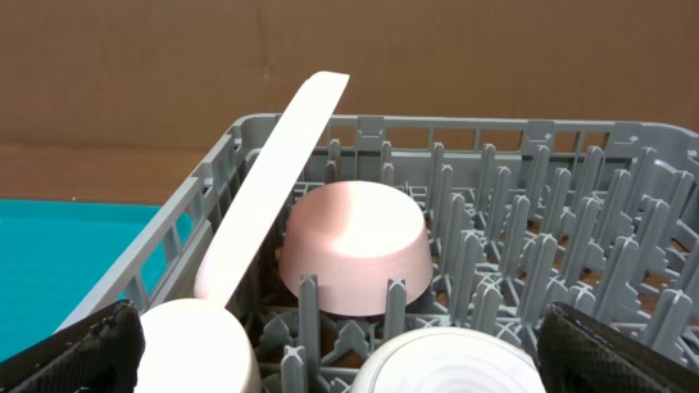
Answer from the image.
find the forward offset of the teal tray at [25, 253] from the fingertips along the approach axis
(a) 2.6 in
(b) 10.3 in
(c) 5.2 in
(b) 10.3 in
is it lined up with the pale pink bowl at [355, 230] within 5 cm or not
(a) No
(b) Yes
(a) No
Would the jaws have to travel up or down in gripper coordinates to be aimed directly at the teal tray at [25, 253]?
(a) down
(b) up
(a) down
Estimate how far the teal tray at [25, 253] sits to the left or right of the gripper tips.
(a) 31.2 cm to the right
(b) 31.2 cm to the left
(b) 31.2 cm to the left
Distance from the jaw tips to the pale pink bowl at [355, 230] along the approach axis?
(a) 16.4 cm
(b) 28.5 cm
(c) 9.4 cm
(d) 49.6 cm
(a) 16.4 cm
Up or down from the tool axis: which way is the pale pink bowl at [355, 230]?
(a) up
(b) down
(b) down
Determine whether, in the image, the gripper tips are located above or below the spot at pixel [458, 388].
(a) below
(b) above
(b) above
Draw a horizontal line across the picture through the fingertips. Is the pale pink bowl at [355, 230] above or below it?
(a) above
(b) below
(a) above
